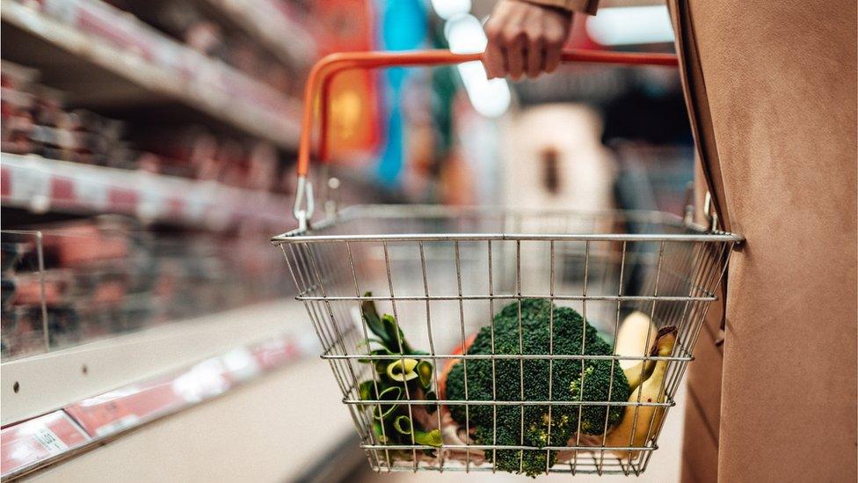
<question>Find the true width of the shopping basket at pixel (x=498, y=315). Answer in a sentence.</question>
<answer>The shopping basket at pixel (x=498, y=315) is approximately 368 mm in width.</answer>
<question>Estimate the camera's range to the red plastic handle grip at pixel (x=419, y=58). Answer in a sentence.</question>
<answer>The estimated depth of the red plastic handle grip at pixel (x=419, y=58) from the camera is 784 mm.</answer>
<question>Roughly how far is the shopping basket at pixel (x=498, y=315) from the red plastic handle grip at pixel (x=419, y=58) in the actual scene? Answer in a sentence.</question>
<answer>The straight-line distance between the shopping basket at pixel (x=498, y=315) and the red plastic handle grip at pixel (x=419, y=58) is 246 mm.</answer>
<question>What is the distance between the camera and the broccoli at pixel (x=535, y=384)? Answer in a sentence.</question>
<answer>The broccoli at pixel (x=535, y=384) has a depth from the camera of 686 mm.</answer>
